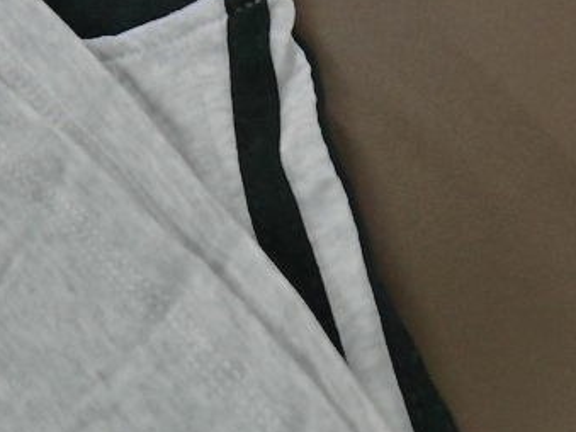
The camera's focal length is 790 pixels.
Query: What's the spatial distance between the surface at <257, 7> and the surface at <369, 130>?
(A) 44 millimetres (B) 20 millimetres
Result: A
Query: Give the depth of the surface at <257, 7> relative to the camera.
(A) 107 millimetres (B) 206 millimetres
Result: B
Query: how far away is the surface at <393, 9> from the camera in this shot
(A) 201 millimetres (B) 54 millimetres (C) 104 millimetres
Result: A
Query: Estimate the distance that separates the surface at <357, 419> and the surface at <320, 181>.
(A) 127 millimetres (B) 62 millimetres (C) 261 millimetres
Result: B
